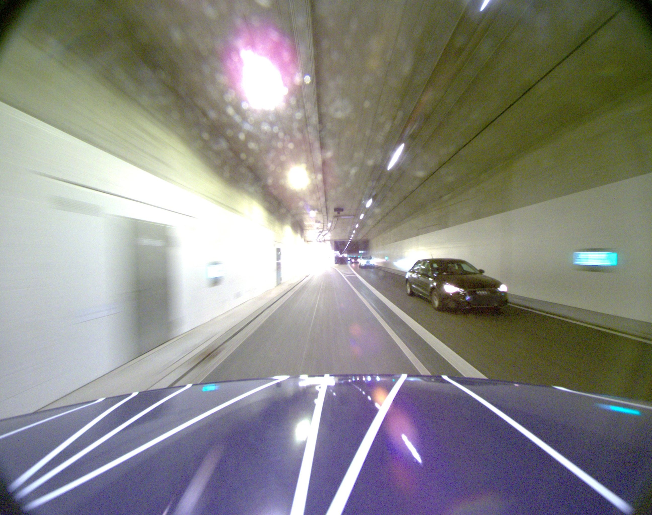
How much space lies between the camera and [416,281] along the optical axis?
305 inches

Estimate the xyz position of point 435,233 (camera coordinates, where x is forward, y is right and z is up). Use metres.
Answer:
(14.68, 6.92, 1.71)

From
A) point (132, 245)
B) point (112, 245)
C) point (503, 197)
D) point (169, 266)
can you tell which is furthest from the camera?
point (503, 197)

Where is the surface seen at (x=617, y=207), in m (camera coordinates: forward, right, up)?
(5.07, 6.44, 1.17)

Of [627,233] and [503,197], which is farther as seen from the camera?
[503,197]

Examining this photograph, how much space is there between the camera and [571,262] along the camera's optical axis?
606 centimetres

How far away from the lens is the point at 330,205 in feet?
49.3

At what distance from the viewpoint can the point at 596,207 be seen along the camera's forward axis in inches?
216

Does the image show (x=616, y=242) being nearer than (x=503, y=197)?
Yes

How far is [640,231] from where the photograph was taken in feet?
15.4

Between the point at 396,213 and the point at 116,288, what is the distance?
665 inches

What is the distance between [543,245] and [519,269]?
1168 millimetres

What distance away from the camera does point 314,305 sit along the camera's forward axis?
8142 millimetres

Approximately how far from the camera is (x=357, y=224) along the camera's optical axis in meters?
23.4

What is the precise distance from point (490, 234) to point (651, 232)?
4797 millimetres

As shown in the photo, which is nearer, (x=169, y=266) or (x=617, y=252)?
(x=169, y=266)

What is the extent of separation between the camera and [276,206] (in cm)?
1304

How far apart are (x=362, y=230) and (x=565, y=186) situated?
2242 centimetres

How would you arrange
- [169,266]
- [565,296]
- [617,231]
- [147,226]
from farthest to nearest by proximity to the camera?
[565,296] > [617,231] > [169,266] > [147,226]

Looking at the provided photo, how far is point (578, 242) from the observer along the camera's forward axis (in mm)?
5904

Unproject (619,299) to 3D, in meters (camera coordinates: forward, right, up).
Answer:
(5.04, 6.45, -0.87)

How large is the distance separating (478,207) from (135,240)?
466 inches

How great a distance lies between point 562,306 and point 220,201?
32.7ft
